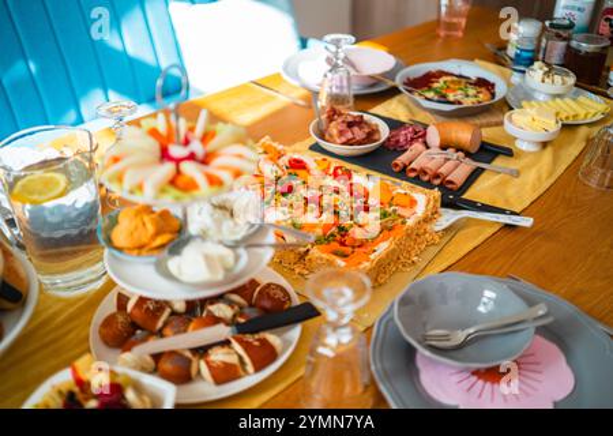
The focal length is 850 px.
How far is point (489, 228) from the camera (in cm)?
125.2
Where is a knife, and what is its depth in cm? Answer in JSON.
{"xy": [229, 330], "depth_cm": 96.6}
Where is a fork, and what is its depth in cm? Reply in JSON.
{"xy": [492, 331], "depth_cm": 98.2}
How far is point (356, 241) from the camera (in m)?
1.18
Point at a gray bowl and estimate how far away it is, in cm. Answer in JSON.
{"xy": [461, 314], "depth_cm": 103.1}
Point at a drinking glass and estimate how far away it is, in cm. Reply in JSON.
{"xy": [338, 344], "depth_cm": 94.1}
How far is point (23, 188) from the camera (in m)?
1.01
